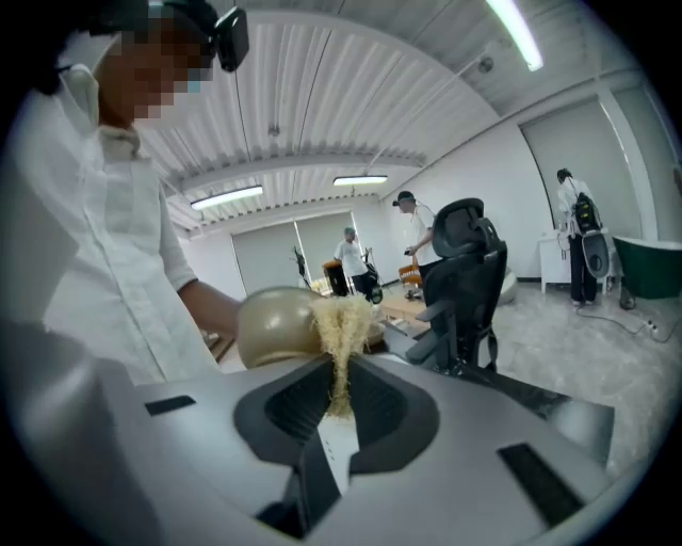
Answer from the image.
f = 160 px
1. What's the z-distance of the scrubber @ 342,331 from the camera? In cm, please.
The scrubber @ 342,331 sits about 10.7 cm away.
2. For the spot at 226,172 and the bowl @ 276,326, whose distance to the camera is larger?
It would be the spot at 226,172.
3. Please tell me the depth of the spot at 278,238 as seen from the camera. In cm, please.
Somewhere near 386.8 cm.
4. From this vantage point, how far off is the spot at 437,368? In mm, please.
347 mm from the camera.
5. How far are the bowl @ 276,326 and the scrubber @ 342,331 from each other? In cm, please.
My estimate is 4.6 cm.
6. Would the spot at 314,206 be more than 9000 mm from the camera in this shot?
no
